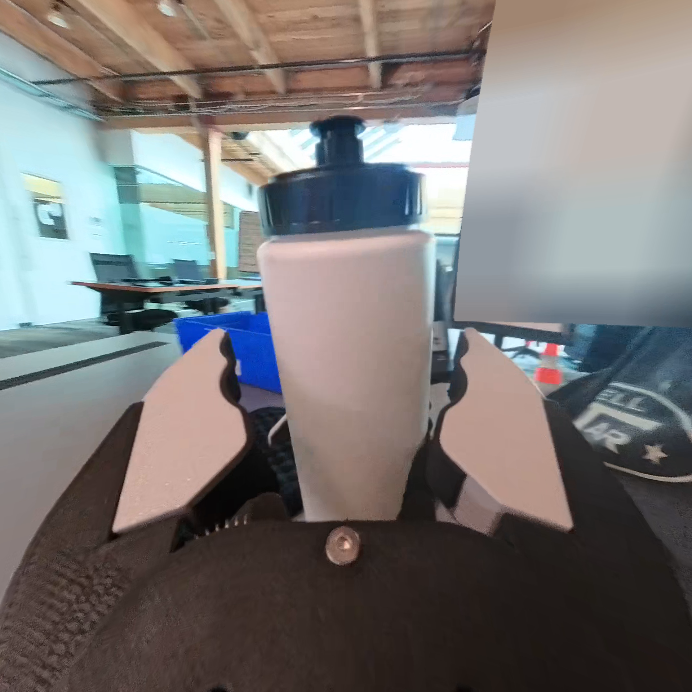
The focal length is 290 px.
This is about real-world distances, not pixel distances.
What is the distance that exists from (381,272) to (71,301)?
599.8cm

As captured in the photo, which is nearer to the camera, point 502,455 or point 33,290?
point 502,455

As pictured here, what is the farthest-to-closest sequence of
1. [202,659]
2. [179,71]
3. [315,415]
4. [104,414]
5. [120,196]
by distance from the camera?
[120,196] > [179,71] > [104,414] > [315,415] > [202,659]

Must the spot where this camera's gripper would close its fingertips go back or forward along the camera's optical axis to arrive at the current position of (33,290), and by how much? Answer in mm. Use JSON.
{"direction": "forward", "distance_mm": 3784}

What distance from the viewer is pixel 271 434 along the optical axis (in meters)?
0.166

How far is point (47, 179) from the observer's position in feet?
13.007

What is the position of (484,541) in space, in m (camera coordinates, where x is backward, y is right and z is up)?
(-0.050, 0.024, -0.034)

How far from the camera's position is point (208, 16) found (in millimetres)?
3021

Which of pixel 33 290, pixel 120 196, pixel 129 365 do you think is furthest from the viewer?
pixel 120 196

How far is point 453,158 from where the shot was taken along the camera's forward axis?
4.795m

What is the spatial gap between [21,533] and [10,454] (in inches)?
5.64

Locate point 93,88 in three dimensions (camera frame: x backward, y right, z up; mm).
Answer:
(-4244, -3690, 3759)

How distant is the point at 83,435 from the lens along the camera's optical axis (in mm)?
348

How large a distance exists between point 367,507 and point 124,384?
1.781ft

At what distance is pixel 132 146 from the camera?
14.793 feet

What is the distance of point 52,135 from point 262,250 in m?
6.236

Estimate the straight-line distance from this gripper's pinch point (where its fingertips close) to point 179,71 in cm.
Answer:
460.9

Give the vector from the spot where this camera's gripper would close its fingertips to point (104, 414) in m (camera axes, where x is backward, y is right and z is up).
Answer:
(-0.256, -0.331, -0.104)

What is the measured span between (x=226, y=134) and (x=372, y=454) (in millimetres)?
6146

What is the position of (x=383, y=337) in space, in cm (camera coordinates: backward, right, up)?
(-10.0, 1.3, 0.3)

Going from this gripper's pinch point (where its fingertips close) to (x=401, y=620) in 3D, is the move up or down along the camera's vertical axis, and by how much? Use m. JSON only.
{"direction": "down", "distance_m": 0.049}

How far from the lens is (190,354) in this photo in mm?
103

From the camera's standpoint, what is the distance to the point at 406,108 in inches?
143.85

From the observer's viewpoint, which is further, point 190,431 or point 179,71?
point 179,71

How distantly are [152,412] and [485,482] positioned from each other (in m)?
0.086

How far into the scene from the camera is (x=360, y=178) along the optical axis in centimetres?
8.7

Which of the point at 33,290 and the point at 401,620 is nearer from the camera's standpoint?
the point at 401,620
